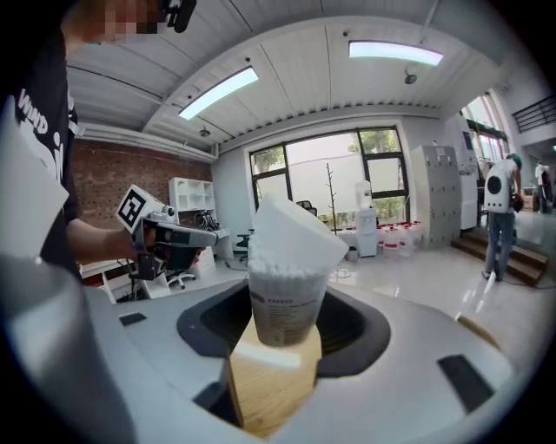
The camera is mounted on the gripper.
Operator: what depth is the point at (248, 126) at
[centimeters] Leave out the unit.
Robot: 248.1
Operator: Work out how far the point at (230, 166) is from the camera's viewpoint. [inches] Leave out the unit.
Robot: 121.5
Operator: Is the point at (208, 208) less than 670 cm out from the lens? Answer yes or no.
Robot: yes
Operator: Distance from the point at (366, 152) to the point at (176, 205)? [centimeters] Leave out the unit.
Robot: 400.2
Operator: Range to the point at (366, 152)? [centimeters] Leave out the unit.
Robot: 238.5
